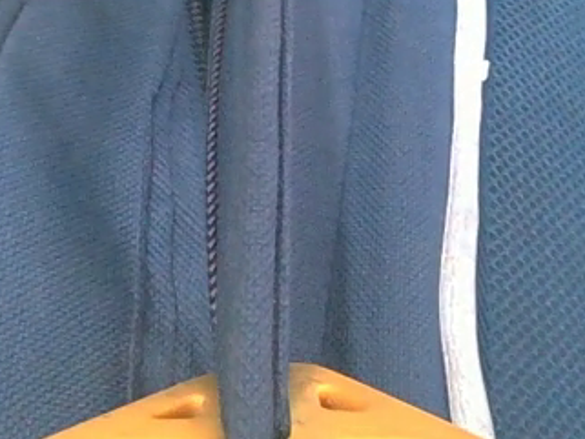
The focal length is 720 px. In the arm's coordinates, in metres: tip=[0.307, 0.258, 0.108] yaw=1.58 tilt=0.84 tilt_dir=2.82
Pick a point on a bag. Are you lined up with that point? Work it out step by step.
Bag: at (456, 119)
Going straight down, the gripper lands at: (227, 401)
Gap right in the image ~ 0.045 m
Gap up in the image ~ 0.052 m
Image right, in the arm's axes = (cos(yaw), sin(yaw)) = (cos(1.58), sin(1.58)) = (-0.009, 1.000)
Image up, in the arm's axes = (-sin(yaw), cos(yaw)) = (-1.000, -0.009)
Move = gap right * image right + gap up * image up = 0.045 * (-0.009, 1.000) + 0.052 * (-1.000, -0.009) = (-0.052, 0.045) m
Goal = tip + move = (0.307, 0.258) + (-0.052, 0.045) = (0.255, 0.303) m
Length of the move = sqrt((-0.052)**2 + 0.045**2) = 0.069 m
Lined up (within 0.02 m)? 0.069 >= 0.02, so no
